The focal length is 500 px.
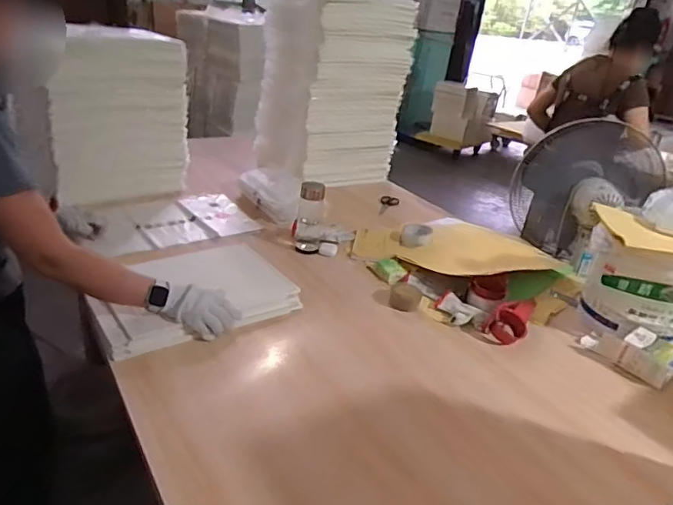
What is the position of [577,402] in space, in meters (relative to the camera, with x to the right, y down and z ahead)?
(0.440, 0.276, 0.923)

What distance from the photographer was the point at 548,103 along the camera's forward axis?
2388 mm

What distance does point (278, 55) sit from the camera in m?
1.63

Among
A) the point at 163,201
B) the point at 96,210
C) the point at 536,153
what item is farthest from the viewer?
the point at 536,153

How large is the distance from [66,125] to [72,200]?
187mm

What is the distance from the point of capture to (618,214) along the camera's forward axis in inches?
42.54

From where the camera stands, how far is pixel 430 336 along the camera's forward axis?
106.6cm

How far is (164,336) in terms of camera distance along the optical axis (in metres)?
0.95

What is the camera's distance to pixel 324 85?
5.279 ft

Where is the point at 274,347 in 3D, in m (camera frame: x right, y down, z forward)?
(-0.120, 0.184, 0.959)

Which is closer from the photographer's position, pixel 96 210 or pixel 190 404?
pixel 190 404

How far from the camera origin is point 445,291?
4.018 ft

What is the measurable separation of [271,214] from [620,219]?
897mm

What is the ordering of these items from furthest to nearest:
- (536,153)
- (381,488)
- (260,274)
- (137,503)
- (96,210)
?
1. (536,153)
2. (137,503)
3. (96,210)
4. (260,274)
5. (381,488)

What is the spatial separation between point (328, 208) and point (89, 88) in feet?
2.42

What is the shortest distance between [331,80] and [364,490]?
1.26m

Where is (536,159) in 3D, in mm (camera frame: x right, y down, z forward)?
(958, -445, 2414)

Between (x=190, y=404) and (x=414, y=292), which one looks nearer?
(x=190, y=404)

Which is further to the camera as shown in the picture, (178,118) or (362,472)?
(178,118)

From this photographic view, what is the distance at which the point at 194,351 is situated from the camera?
958 millimetres

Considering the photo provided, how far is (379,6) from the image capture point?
1575mm

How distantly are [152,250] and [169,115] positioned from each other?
43.0cm

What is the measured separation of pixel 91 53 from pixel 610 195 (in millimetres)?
1394
